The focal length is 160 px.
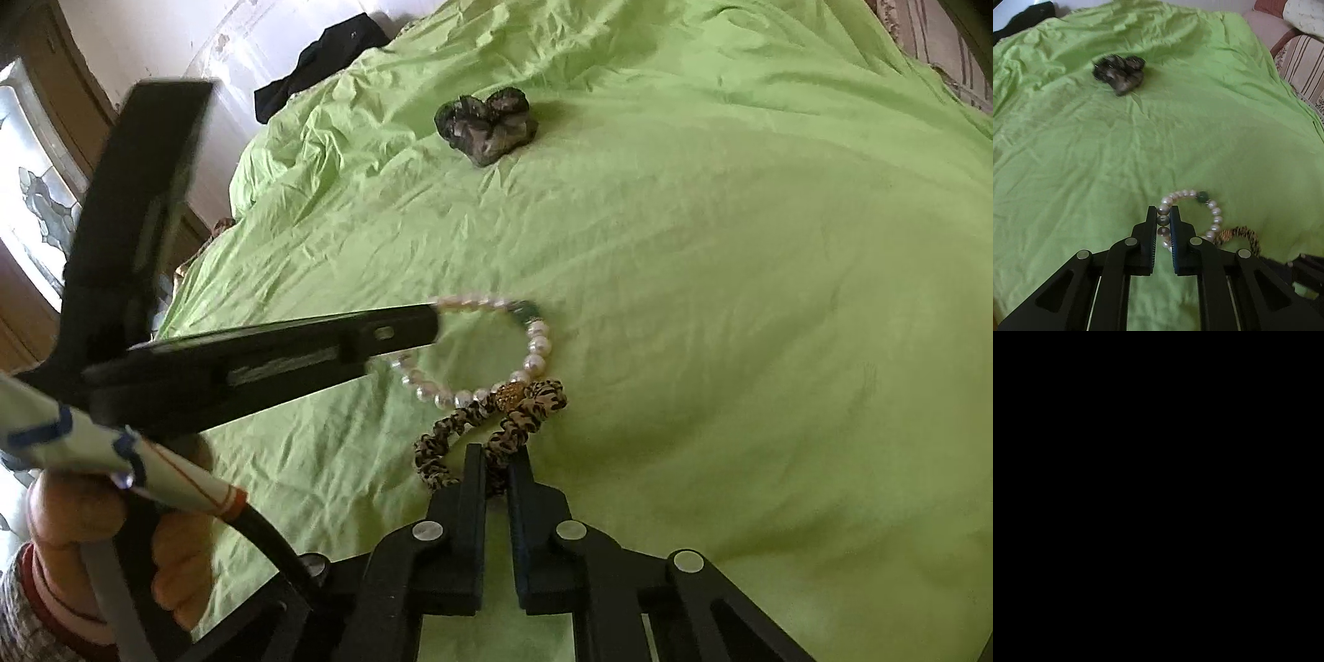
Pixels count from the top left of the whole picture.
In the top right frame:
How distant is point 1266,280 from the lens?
0.137ft

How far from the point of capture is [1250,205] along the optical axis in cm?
15.6

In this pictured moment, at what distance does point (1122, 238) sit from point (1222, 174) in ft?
0.430

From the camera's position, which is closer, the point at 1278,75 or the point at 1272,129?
the point at 1272,129

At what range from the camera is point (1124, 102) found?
0.231 meters

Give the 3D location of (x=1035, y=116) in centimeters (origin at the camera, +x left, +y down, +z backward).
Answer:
(21.1, -8.6, -19.8)

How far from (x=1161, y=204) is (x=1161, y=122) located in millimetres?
119

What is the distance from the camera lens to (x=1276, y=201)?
15.9 cm

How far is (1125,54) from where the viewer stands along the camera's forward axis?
0.904 ft

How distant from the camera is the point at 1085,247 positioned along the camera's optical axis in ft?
0.378

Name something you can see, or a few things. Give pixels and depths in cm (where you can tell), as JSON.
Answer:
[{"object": "green sheet", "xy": [1089, 153], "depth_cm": 17.2}, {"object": "striped sofa", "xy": [1323, 84]}, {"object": "white pearl bracelet", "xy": [1216, 215]}]

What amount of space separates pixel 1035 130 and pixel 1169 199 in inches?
8.83

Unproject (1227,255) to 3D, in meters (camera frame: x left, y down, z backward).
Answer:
(-0.036, 0.047, -0.066)

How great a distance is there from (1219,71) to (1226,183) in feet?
0.935

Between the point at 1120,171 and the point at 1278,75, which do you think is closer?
the point at 1120,171

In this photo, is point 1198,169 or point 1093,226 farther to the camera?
point 1198,169

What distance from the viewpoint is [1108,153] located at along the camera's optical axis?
0.174 metres

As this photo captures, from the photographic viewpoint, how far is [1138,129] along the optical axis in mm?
200
